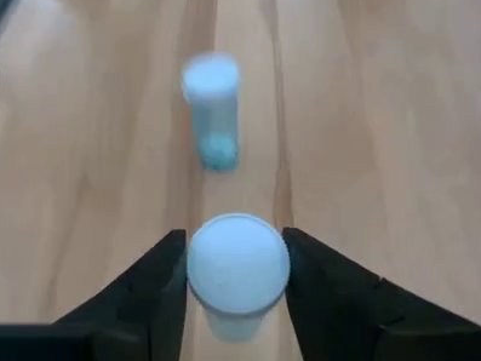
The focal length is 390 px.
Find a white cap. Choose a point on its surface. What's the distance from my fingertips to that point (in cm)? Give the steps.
Where the fingertips would meet: at (232, 243), depth ≈ 10.9 cm
White cap: at (210, 75), depth ≈ 17.9 cm
Forward = object depth - fingertip depth = 17.9 - 10.9 = 7.0 cm
Right of the fingertips ≈ -0.3 cm
Down from the fingertips ≈ -6.5 cm
Straight-line distance = √(forward² + right² + down²) = √(7.0² + (-0.3)² + (-6.5)²) = 9.6 cm
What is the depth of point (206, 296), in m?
0.09
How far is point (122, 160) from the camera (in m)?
0.24
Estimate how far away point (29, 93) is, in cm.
27.9
